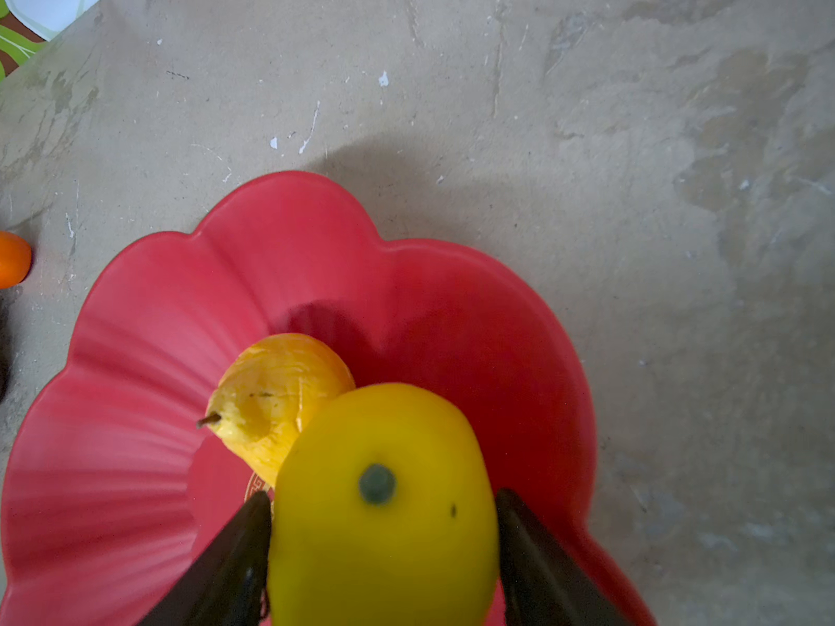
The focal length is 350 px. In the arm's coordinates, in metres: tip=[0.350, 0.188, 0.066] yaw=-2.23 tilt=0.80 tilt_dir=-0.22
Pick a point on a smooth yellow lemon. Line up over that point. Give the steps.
Smooth yellow lemon: at (385, 525)
Going straight down, the gripper lands at: (375, 512)
Error right in the image ≈ 0.011 m
Error up in the image ≈ 0.004 m
Image right, in the arm's axes = (cos(yaw), sin(yaw)) = (cos(-2.23), sin(-2.23)) = (-0.612, -0.790)
Image up, in the arm's axes = (-sin(yaw), cos(yaw)) = (0.790, -0.612)
Move = error right * image right + error up * image up = 0.011 * (-0.612, -0.790) + 0.004 * (0.790, -0.612) = (-0.004, -0.011) m
Goal = tip + move = (0.350, 0.188) + (-0.004, -0.011) = (0.346, 0.177) m
Length of the move = sqrt((-0.004)^2 + (-0.011)^2) = 0.012 m
Already lined up (within 0.02 m)? 0.012 < 0.02, so yes
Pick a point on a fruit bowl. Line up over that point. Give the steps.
Fruit bowl: at (124, 485)
Going straight down, the gripper lands at: (375, 512)
Error right in the image ≈ -0.153 m
Error up in the image ≈ -0.012 m, ignoring height (the point only appears above the landing spot because of the viewpoint)
Image right, in the arm's axes = (cos(yaw), sin(yaw)) = (cos(-2.23), sin(-2.23)) = (-0.612, -0.790)
Image up, in the arm's axes = (-sin(yaw), cos(yaw)) = (0.790, -0.612)
Move = error right * image right + error up * image up = -0.153 * (-0.612, -0.790) + (-0.012) * (0.790, -0.612) = (0.084, 0.128) m
Goal = tip + move = (0.350, 0.188) + (0.084, 0.128) = (0.434, 0.316) m
Length of the move = sqrt(0.084^2 + 0.128^2) = 0.153 m
Already lined up (within 0.02 m)? 0.153 >= 0.02, so no
